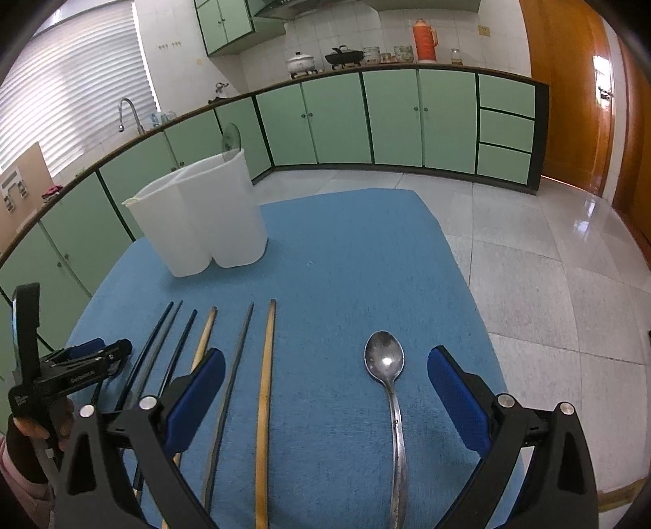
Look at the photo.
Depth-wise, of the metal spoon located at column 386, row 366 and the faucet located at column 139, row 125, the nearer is the metal spoon.
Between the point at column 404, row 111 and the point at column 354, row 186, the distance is 62.1 centimeters.
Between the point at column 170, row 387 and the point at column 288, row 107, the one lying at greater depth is the point at column 288, row 107.
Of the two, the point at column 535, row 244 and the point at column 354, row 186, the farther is the point at column 354, row 186.
